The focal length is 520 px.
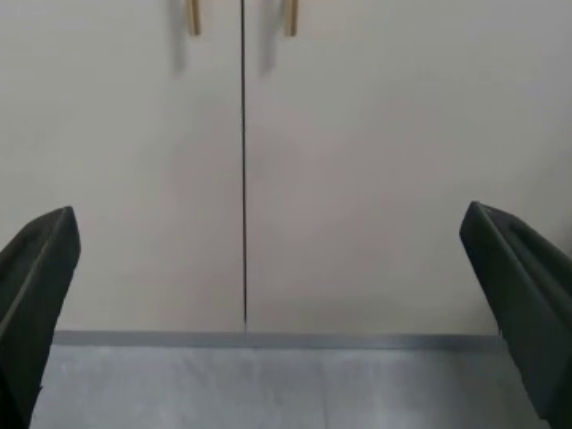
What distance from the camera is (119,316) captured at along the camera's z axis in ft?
2.414

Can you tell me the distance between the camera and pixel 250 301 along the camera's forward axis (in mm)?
732

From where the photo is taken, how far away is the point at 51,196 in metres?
0.583

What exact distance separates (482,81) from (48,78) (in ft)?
1.386

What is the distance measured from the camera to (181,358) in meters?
0.862

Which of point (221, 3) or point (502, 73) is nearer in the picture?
point (221, 3)

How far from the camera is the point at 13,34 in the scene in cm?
46.2

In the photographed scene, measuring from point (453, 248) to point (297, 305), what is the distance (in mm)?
224

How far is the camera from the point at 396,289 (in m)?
0.729

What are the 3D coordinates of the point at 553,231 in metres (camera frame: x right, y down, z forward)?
(0.326, 0.022, 0.664)

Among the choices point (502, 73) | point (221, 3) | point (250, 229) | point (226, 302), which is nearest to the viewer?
point (221, 3)

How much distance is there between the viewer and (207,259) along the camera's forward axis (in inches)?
26.46

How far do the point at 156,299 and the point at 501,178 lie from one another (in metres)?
0.468

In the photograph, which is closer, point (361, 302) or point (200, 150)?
point (200, 150)

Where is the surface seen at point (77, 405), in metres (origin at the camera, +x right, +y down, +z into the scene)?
(-0.339, 0.311, 0.790)

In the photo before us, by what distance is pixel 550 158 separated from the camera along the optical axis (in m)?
0.593

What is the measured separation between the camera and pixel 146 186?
586 mm

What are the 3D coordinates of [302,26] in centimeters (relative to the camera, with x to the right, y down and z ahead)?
(1.4, -16.9, 48.0)

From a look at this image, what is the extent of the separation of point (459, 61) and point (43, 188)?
0.461 metres

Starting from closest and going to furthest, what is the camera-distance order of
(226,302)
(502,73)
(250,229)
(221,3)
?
(221,3) < (502,73) < (250,229) < (226,302)

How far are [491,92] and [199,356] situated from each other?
60.3cm

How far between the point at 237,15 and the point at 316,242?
29.8cm

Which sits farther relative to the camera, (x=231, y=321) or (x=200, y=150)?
(x=231, y=321)
